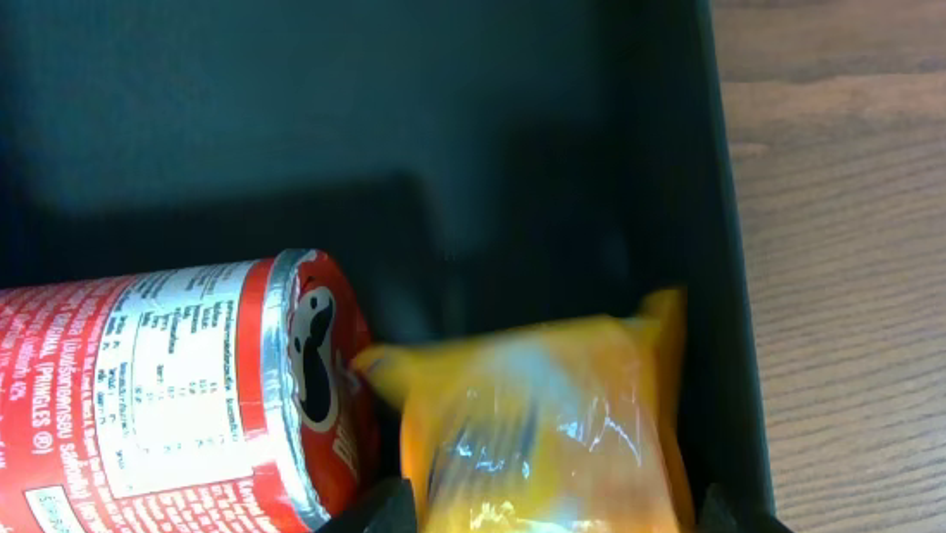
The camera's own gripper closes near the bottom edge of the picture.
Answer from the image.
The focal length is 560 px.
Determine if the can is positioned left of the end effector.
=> yes
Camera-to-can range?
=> ~9.7cm
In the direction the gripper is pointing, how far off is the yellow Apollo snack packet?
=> ~1.5cm
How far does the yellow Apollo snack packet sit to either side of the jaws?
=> left by 0.1cm
